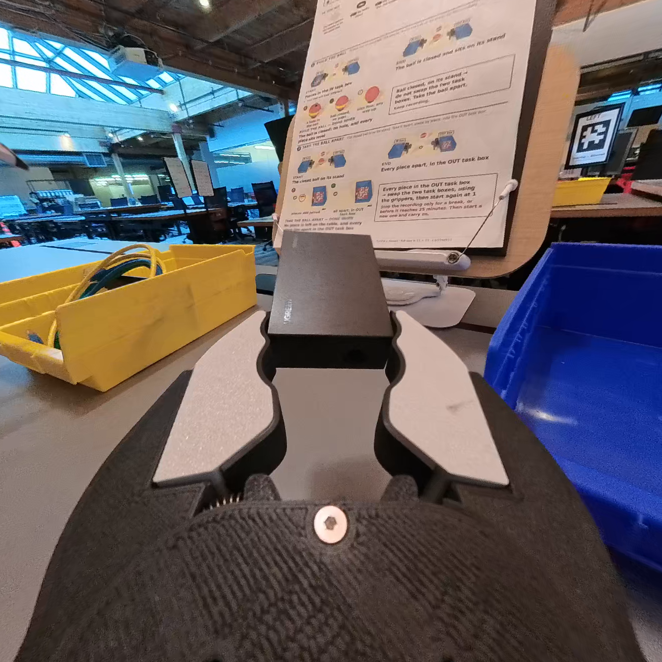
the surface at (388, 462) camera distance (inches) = 3.0
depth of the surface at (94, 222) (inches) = 154.7
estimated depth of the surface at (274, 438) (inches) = 2.8
